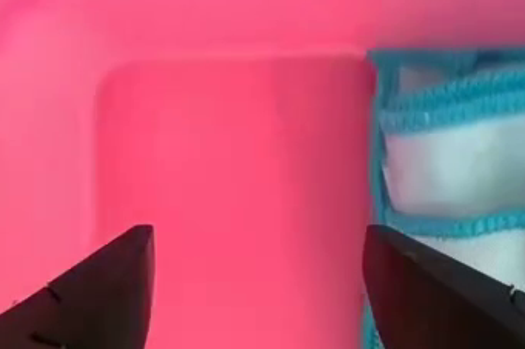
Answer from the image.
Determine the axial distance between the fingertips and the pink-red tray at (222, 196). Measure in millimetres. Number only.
67
